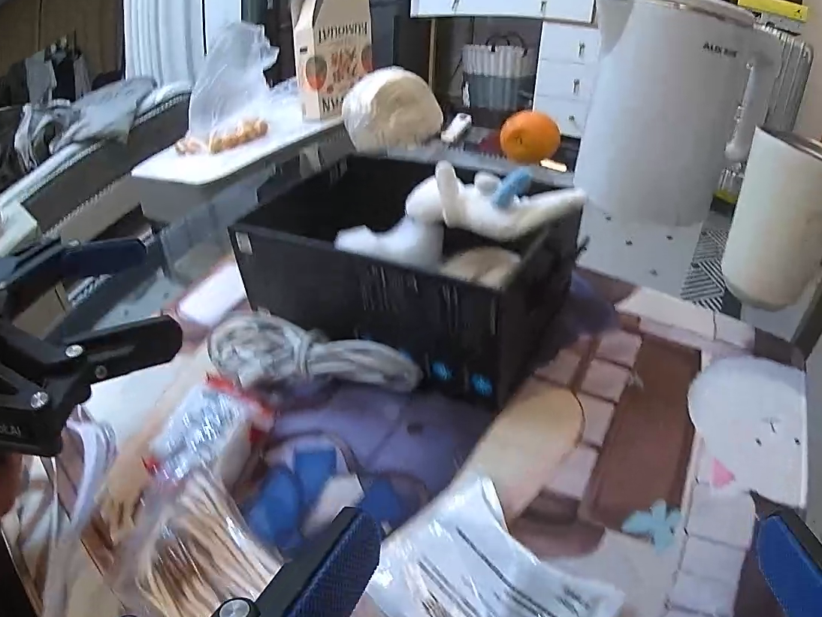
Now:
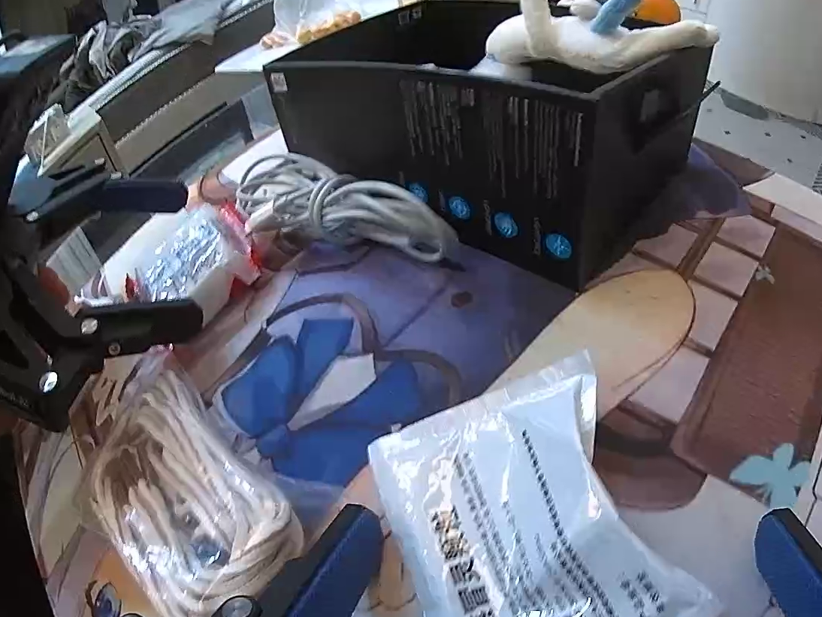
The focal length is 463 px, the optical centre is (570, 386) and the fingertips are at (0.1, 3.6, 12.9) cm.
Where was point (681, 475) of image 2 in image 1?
[588, 532]
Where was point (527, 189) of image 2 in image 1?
[458, 345]
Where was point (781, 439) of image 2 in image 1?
[656, 497]
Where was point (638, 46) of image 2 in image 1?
[528, 218]
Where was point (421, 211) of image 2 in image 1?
[392, 357]
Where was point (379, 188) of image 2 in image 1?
[352, 345]
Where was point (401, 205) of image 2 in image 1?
[374, 355]
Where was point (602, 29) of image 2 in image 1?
[501, 203]
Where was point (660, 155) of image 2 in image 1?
[547, 300]
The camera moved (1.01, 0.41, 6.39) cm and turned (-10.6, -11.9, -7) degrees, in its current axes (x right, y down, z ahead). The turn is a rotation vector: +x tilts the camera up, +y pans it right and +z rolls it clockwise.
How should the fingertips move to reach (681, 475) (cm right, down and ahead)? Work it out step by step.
Same point in image 1: (588, 532)
Lens distortion: too large to triangulate
Depth ≈ 12.9 cm
Right of the camera ≈ 3.2 cm
Down from the camera ≈ 2.6 cm
Offset = (right, down, depth) - fingertips = (3.2, 2.6, 12.9) - (0.1, 3.6, 12.9) = (3.1, -1.0, 0.0) cm
Would closing now pinch that exact spot? maybe
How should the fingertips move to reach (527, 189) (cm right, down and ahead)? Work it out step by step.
Same point in image 1: (458, 345)
Lens distortion: too large to triangulate
Depth ≈ 13.6 cm
Right of the camera ≈ -1.3 cm
Down from the camera ≈ -6.2 cm
Offset = (right, down, depth) - fingertips = (-1.3, -6.2, 13.6) - (0.1, 3.6, 12.9) = (-1.4, -9.8, 0.7) cm
Would closing now pinch that exact spot? no
